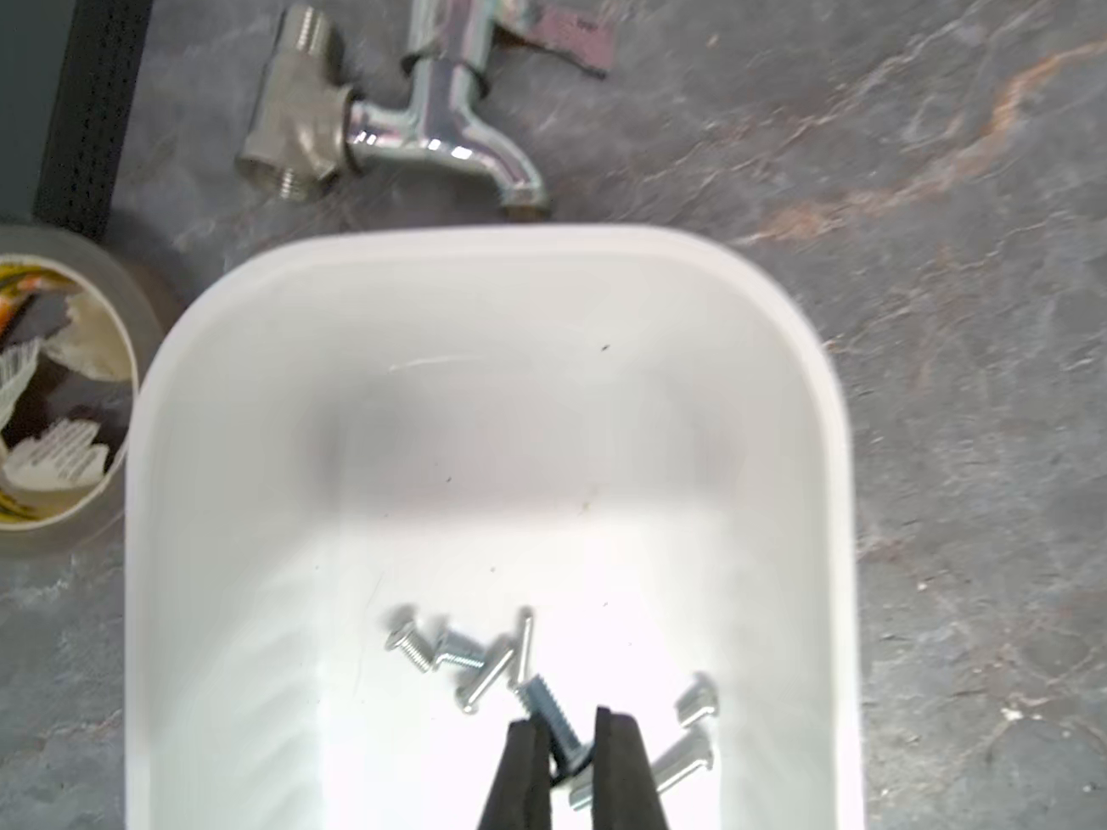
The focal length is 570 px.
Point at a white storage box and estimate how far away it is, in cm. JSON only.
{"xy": [837, 486], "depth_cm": 12.3}
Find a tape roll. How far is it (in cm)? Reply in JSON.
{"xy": [5, 389], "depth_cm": 18.6}
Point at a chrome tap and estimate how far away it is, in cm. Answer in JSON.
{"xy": [437, 119], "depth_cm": 17.5}
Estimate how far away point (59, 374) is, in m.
0.20
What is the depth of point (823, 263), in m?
0.19
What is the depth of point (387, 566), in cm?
18.9
